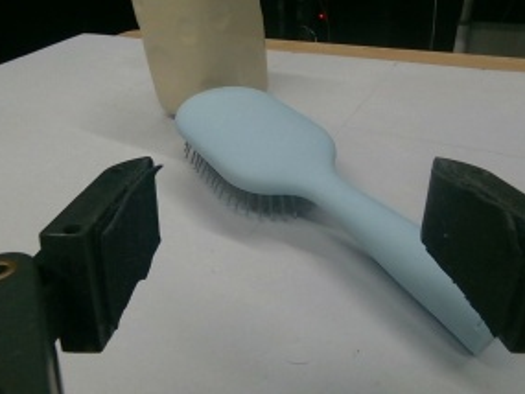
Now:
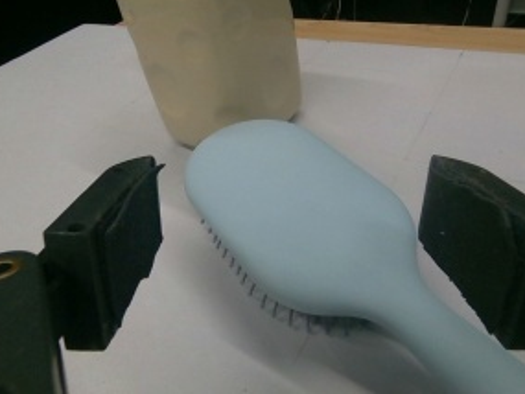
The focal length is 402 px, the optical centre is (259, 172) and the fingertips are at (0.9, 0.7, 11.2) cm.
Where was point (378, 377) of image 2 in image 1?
[311, 243]
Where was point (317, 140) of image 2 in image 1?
[277, 101]
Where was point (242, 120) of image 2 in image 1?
[220, 86]
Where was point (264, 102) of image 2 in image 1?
[238, 79]
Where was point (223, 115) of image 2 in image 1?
[206, 84]
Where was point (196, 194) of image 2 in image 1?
[184, 127]
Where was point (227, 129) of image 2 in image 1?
[209, 91]
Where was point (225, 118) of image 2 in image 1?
[208, 86]
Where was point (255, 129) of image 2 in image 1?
[230, 92]
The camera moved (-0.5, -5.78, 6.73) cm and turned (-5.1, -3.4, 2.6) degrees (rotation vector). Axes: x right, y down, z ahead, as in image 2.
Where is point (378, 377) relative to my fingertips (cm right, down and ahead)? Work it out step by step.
Same point in image 1: (311, 243)
Lens distortion: small
Corrected for the turn = (311, 243) rotated by (5.1, 3.4, -2.6) degrees = (337, 204)
Shift in y = 204 - 377 = -173 px
Pixels from centre = 204 - 172 = 32 px
Depth = (focal length * move down - pixels from centre * move ahead) / shift = (402 * (-5.78) - 32 * 6.73) / (-173) = (-2323.56 - 215.36) / (-173) = -2538.92 / (-173) = 14.7 cm
Right of the camera = (x - centre x) * depth / focal length = (378 - 259) * 14.7 / 402 = 4.4 cm
Down from the camera = (y - centre y) * depth / focal length = (377 - 172) * 14.7 / 402 = 7.5 cm
Offset = (right, down, depth) - fingertips = (4.4, 7.5, 14.7) - (0.9, 0.7, 11.2) = (3.5, 6.8, 3.5) cm
Between the fingers? no
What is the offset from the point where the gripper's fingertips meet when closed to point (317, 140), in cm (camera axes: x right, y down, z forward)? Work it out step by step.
Same point in image 1: (277, 101)
Lens distortion: small
Corrected for the turn = (277, 101) rotated by (5.1, 3.4, -2.6) degrees = (297, 62)
Shift in y = 62 - 140 = -78 px
Pixels from centre = 62 - 172 = -110 px
Depth = (focal length * move down - pixels from centre * move ahead) / shift = (402 * (-5.78) - (-110) * 6.73) / (-78) = (-2323.56 - (-740.3)) / (-78) = -1583.26 / (-78) = 20.3 cm
Right of the camera = (x - centre x) * depth / focal length = (317 - 259) * 20.3 / 402 = 2.9 cm
Down from the camera = (y - centre y) * depth / focal length = (140 - 172) * 20.3 / 402 = -1.6 cm
Offset = (right, down, depth) - fingertips = (2.9, -1.6, 20.3) - (0.9, 0.7, 11.2) = (2.0, -2.3, 9.1) cm
Between the fingers? no
